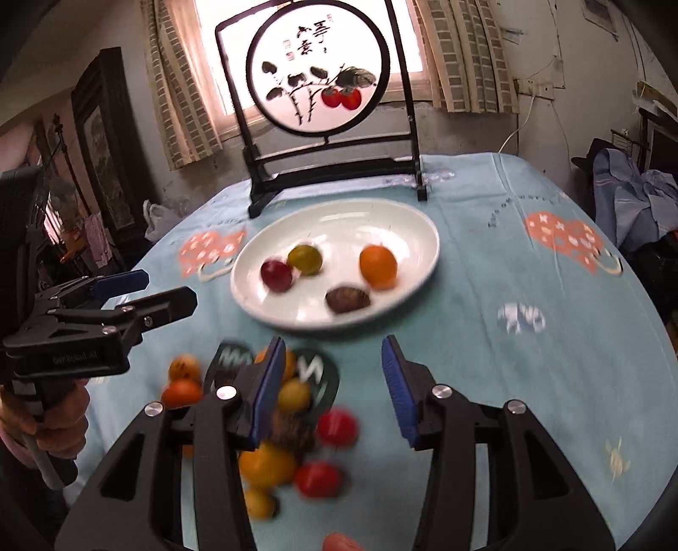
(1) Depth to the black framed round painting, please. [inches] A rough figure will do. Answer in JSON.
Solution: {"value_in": 14}
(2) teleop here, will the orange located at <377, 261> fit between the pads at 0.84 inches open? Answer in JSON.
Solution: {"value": false}
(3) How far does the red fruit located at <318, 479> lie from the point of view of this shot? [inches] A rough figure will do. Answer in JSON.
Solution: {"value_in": 5}
